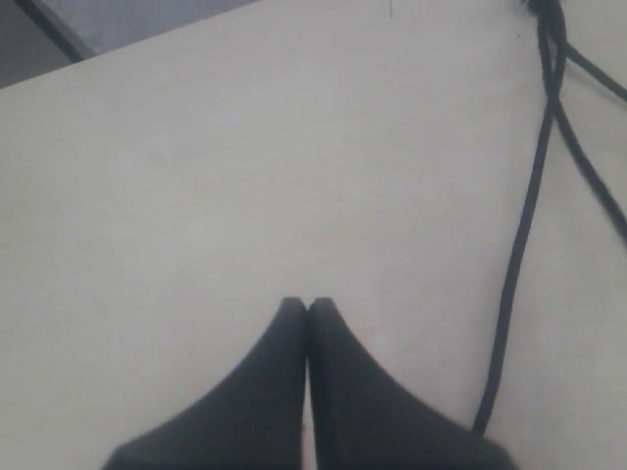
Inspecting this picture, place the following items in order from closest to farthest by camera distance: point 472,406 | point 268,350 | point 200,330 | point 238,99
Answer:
point 268,350 → point 472,406 → point 200,330 → point 238,99

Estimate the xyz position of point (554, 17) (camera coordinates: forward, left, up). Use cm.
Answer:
(37.5, -18.6, 15.1)

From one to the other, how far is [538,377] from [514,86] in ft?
0.687

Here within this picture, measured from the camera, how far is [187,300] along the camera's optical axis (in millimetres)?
358

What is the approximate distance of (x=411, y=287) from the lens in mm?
316

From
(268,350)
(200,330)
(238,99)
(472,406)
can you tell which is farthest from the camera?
(238,99)

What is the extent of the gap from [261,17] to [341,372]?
0.462m

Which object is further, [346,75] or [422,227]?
[346,75]

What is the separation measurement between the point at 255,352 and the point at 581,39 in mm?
382

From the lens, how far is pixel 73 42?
3.053 ft

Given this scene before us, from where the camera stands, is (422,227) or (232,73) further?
(232,73)

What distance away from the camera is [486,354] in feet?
0.935

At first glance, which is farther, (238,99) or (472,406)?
(238,99)

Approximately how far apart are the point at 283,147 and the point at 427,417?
34.5cm

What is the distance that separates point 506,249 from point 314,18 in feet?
0.931

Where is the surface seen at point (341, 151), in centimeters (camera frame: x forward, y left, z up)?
(38.1, -2.3, 4.9)

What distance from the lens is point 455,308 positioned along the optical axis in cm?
30.2

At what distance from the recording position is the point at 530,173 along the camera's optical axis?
1.078 ft

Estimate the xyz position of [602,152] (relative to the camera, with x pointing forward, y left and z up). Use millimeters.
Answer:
(321, -191, 40)

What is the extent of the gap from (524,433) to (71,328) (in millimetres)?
323

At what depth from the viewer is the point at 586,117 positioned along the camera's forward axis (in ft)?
1.101

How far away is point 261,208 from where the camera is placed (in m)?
0.377

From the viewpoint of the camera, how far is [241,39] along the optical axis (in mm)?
475
